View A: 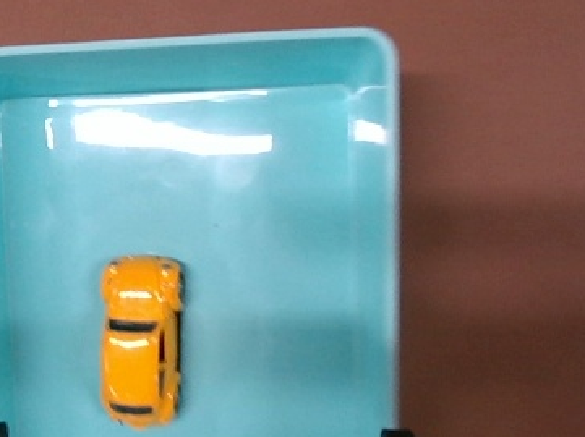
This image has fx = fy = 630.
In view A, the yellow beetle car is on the left.
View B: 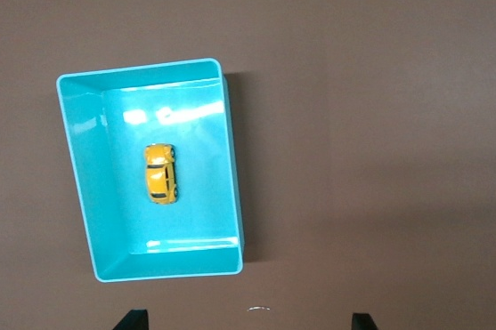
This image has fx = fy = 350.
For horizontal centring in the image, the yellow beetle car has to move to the right.
